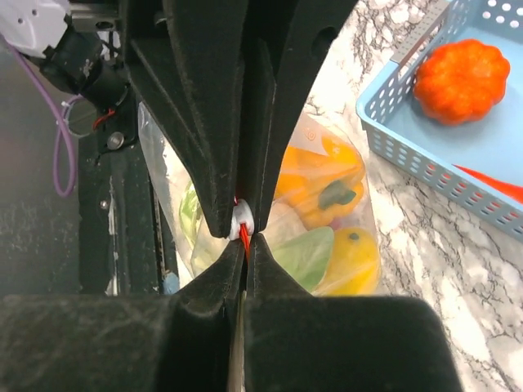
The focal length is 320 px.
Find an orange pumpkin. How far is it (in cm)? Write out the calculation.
Position in the image: (462, 79)
Endpoints: (433, 53), (489, 109)
Size in the image = sqrt((489 - 433)^2 + (109 - 53)^2) = 79 px
True size ≈ 7.8 cm
Depth = focal length * true size / size in the image = 320 * 7.8 / 79 = 31.6 cm
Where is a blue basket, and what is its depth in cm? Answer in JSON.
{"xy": [420, 136], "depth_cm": 35.7}
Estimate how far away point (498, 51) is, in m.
0.299
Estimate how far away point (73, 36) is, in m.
0.397
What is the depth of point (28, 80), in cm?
61.9
